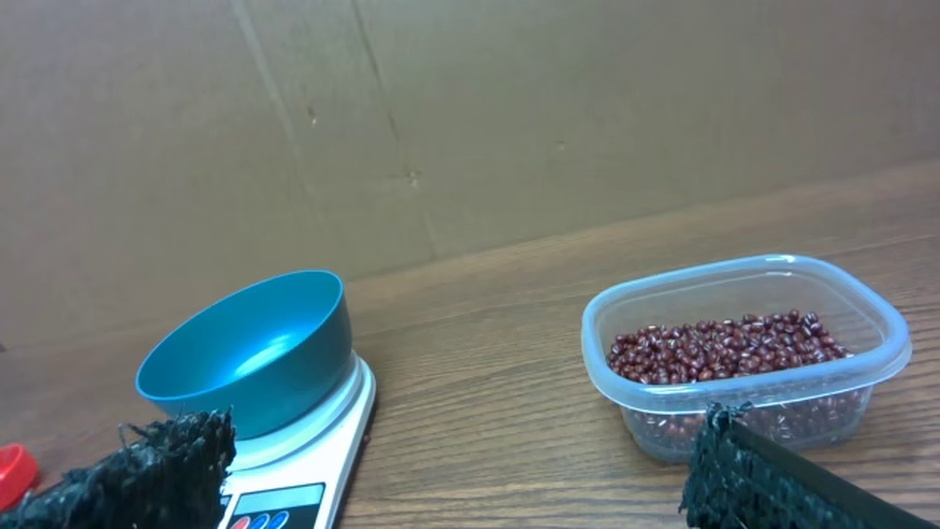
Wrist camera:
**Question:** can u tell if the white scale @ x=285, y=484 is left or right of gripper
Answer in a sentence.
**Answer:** The side of the gripper that the white scale @ x=285, y=484 is on is the left.

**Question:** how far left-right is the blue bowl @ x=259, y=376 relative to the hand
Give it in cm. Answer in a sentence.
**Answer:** Seen from the wrist camera, the blue bowl @ x=259, y=376 is offset from the fingertips by 14 cm to the left.

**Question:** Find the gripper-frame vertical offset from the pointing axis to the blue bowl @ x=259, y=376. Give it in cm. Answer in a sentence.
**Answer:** The TCP, moving up or down in the tool frame to center on the blue bowl @ x=259, y=376, needs to go 13 cm down.

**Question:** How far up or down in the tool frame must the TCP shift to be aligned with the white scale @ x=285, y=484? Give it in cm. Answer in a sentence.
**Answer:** The TCP, moving up or down in the tool frame to center on the white scale @ x=285, y=484, needs to go 20 cm down.

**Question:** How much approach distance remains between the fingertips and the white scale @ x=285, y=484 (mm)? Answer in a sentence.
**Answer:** Only counting the approach direction, the white scale @ x=285, y=484 is forward of the fingertip plane by 162 mm.

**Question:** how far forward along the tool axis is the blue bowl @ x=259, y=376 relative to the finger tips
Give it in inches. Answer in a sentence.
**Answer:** Along the tool axis, the blue bowl @ x=259, y=376 sits beyond the tool tip by 7 in.

